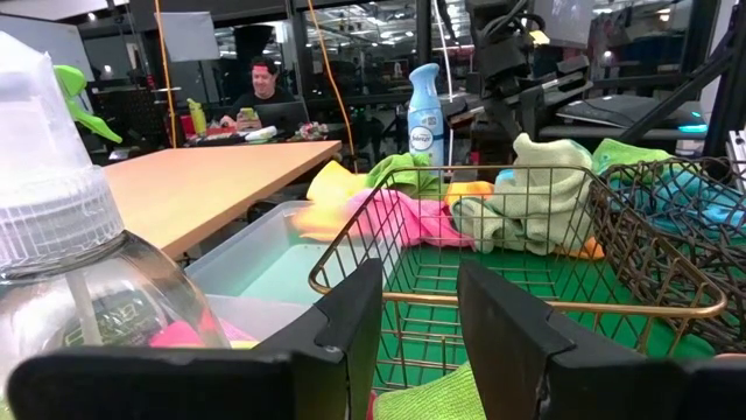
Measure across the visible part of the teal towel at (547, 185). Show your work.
Actual size ≈ 12.6 cm
Edge pixels: (534, 241), (559, 140)
Size in the image = sqrt((559 - 534)^2 + (241 - 140)^2) = 104 px
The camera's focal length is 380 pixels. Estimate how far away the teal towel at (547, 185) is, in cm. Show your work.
Depth = focal length * actual size / size in the image = 380 * 12.6 / 104 = 46.0 cm
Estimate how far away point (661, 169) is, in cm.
47.9
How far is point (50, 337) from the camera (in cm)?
10.6
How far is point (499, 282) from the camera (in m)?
0.087
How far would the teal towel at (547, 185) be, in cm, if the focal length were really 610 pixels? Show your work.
Depth = focal length * actual size / size in the image = 610 * 12.6 / 104 = 73.9 cm
